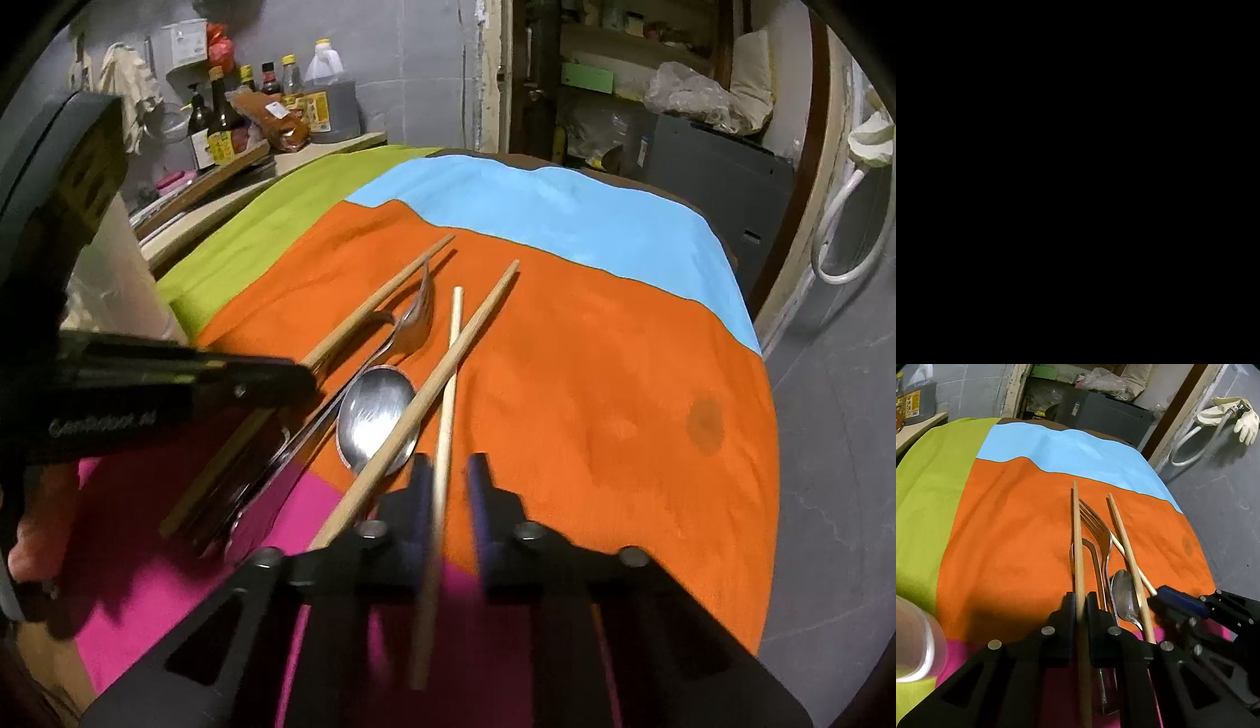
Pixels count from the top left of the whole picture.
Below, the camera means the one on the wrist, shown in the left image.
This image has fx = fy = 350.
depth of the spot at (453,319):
18 centimetres
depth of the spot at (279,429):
13 centimetres
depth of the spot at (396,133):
61 centimetres
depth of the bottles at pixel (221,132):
50 centimetres
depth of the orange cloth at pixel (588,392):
15 centimetres
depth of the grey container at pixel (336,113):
52 centimetres
